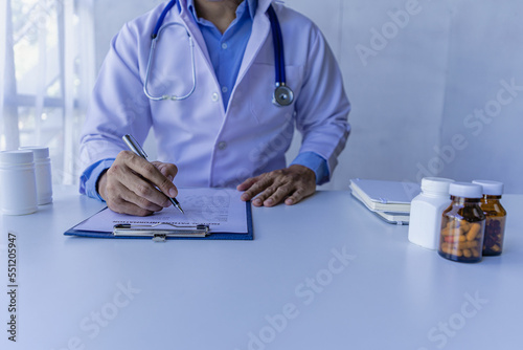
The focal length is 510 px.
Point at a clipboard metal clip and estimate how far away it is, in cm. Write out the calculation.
Position in the image: (159, 231)
Edge pixels: (113, 231), (208, 232)
Size in the image = √((208 − 113)² + (232 − 231)²) = 95 px
True size ≈ 11.1 cm
Distance from the camera = focal length × true size / size in the image = 510 × 11.1 / 95 = 59.6 cm
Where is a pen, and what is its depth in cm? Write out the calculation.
Position in the image: (144, 156)
Edge pixels: (126, 135), (183, 213)
Size in the image = √((183 − 126)² + (213 − 135)²) = 97 px
True size ≈ 13.2 cm
Distance from the camera = focal length × true size / size in the image = 510 × 13.2 / 97 = 69.4 cm
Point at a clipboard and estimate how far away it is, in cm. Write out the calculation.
Position in the image: (166, 231)
Edge pixels: (64, 233), (250, 231)
Size in the image = √((250 − 64)² + (233 − 231)²) = 186 px
True size ≈ 21.7 cm
Distance from the camera = focal length × true size / size in the image = 510 × 21.7 / 186 = 59.5 cm
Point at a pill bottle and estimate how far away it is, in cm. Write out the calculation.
Position in the image: (462, 224)
Edge pixels: (459, 261), (467, 183)
Size in the image = √((467 − 459)² + (261 − 183)²) = 78 px
True size ≈ 8.2 cm
Distance from the camera = focal length × true size / size in the image = 510 × 8.2 / 78 = 53.6 cm
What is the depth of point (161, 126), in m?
1.00
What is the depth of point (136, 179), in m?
0.67
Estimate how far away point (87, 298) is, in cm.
46.4
